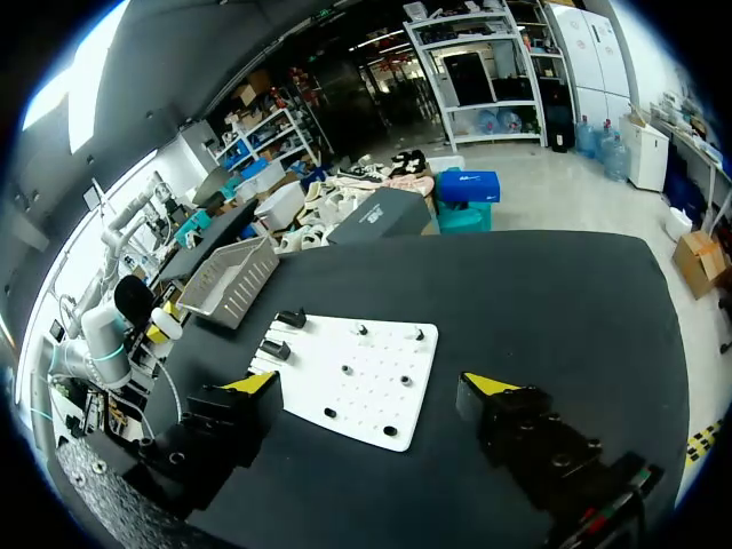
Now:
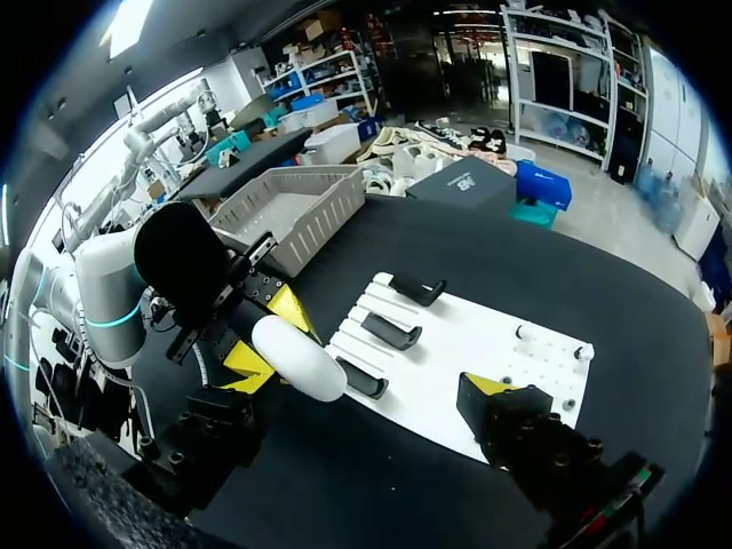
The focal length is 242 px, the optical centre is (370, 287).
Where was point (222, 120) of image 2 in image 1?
[179, 207]
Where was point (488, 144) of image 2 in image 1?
[407, 167]
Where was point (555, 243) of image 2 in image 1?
[415, 246]
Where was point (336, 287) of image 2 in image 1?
[257, 329]
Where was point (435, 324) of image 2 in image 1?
[306, 339]
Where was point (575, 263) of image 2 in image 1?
[433, 257]
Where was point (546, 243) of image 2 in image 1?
[406, 249]
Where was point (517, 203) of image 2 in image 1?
[449, 211]
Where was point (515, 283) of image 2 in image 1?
[370, 293]
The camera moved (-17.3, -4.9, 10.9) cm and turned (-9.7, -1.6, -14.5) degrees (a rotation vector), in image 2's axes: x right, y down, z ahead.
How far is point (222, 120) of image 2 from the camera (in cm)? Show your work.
In image 1: (179, 207)
Lens distortion: too large to triangulate
Depth ≈ 93.0 cm
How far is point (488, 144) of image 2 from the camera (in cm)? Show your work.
In image 1: (407, 167)
Lens distortion: too large to triangulate
Depth ≈ 92.0 cm
